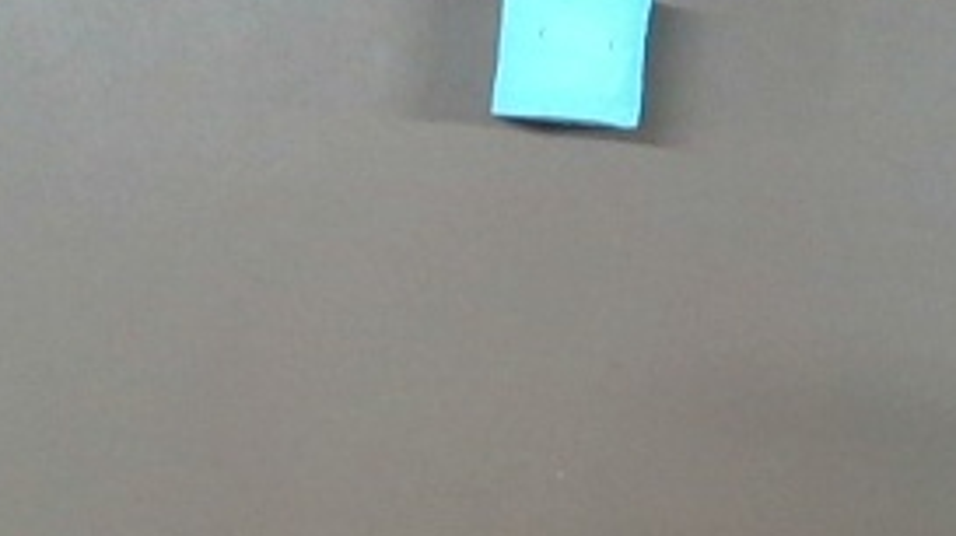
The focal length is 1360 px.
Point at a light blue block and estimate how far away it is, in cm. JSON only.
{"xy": [576, 29], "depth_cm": 55.1}
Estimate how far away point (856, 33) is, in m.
0.603
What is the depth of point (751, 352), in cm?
63.3
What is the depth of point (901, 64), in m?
0.606
